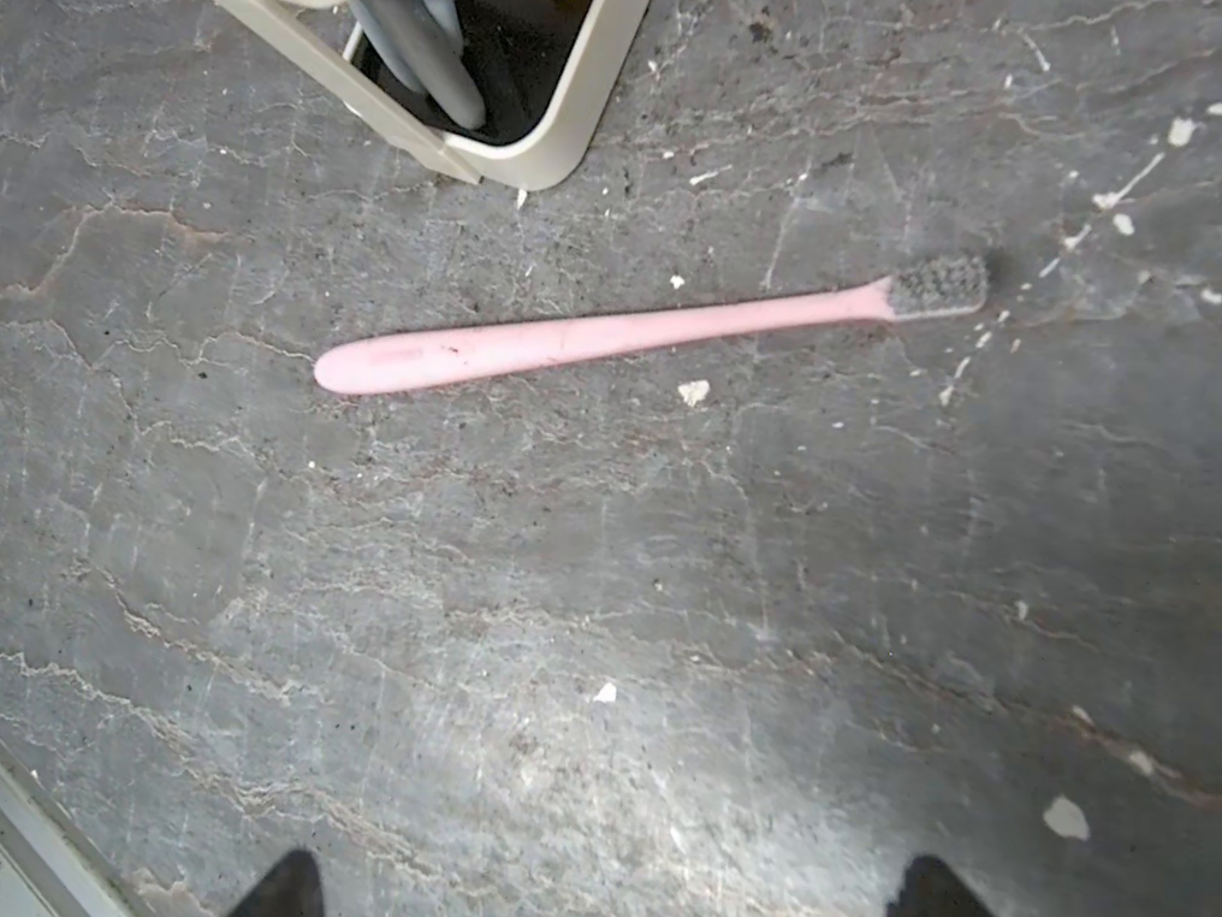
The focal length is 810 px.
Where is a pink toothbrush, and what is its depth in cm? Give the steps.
Position in the image: (427, 358)
Edges: (314, 372), (987, 280)
Apparent span = √((987 − 314)² + (372 − 280)²) = 679 px
Physical span ≈ 18.0 cm
Distance from the camera = focal length × physical span / apparent span = 810 × 18.0 / 679 = 21.5 cm
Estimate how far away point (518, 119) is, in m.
0.213
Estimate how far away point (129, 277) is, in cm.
29.3
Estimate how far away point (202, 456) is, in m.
0.264
